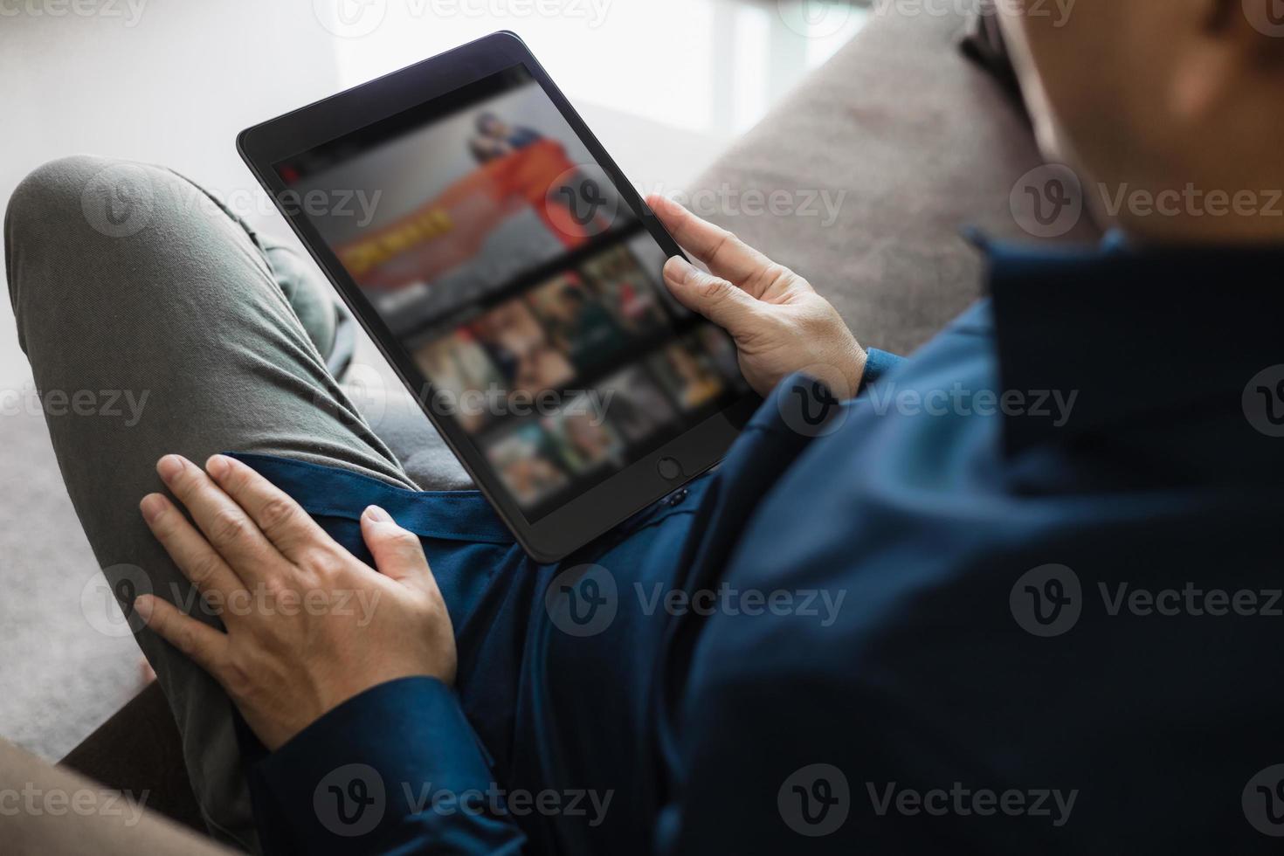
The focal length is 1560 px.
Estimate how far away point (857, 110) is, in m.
0.817
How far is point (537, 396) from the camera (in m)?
0.585
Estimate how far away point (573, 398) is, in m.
0.588
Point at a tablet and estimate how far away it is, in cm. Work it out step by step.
Pixel: (507, 286)
Opposite edges: (357, 90), (669, 490)
Size in pixels = √((669 − 357)² + (490 − 90)²) = 507 px
Physical size ≈ 19.3 cm
Depth = focal length × physical size / size in pixels = 1560 × 19.3 / 507 = 59.4 cm
